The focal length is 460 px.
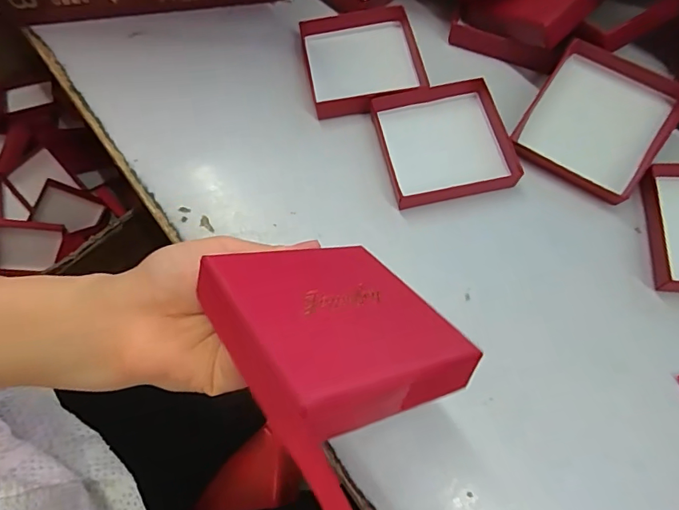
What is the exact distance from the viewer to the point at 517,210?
338mm

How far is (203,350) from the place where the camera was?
0.206 metres

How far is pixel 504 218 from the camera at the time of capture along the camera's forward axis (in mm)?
337

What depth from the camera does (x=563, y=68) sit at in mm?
357

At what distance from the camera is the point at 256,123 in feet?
1.262

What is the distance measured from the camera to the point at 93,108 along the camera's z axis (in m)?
0.391

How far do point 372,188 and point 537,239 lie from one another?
0.127m

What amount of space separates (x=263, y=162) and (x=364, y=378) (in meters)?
0.261

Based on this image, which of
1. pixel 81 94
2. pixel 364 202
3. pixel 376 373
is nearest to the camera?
pixel 376 373

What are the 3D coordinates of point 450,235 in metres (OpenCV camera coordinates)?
(0.081, -0.014, 0.335)

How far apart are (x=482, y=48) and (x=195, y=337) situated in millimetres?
336

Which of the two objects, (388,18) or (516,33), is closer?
(516,33)

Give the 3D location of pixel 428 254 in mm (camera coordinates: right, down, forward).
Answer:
(64, -1, 332)

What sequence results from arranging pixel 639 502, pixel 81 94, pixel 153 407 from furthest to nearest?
pixel 153 407
pixel 81 94
pixel 639 502

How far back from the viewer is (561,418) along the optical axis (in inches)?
11.42

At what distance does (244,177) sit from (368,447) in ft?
0.737

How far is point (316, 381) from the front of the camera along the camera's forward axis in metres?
0.147

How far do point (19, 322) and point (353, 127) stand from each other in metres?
0.265

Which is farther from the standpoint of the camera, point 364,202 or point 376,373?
point 364,202

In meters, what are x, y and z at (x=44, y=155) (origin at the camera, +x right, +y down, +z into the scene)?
(-0.472, -0.160, 0.735)

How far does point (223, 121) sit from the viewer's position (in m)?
0.388

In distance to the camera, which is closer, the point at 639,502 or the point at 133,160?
the point at 639,502

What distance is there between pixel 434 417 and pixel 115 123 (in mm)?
341
